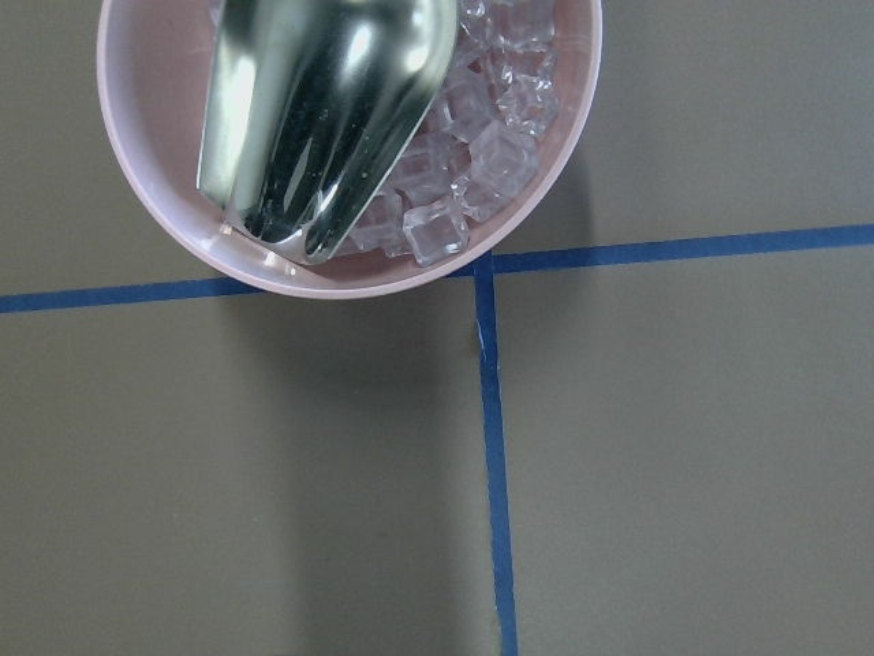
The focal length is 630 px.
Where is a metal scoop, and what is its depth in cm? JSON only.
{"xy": [322, 116], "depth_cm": 26.3}
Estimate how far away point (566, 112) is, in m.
0.259
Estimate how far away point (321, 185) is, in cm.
26.9
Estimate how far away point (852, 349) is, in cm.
31.0
